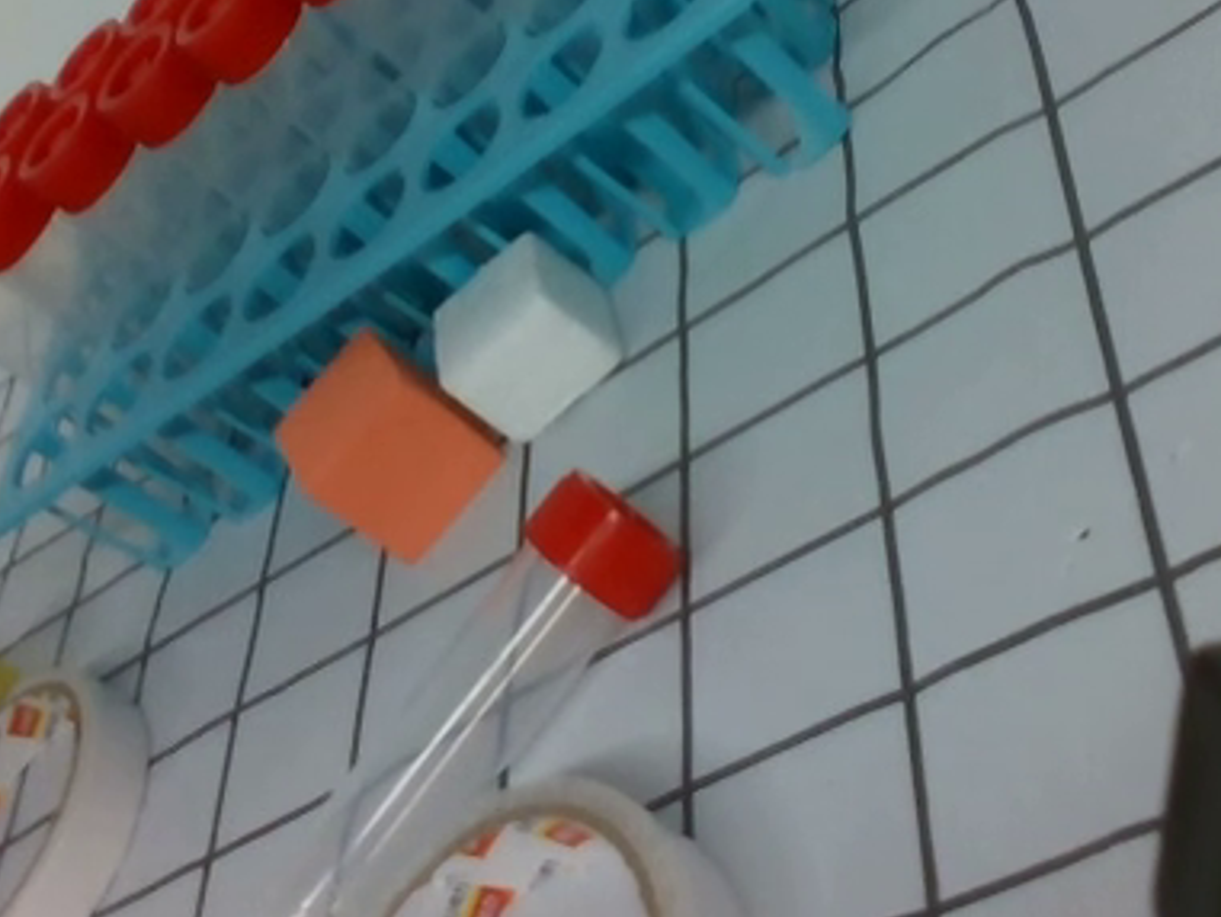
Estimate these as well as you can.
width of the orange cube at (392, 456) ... 4.7 cm
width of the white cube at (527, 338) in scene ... 4.2 cm
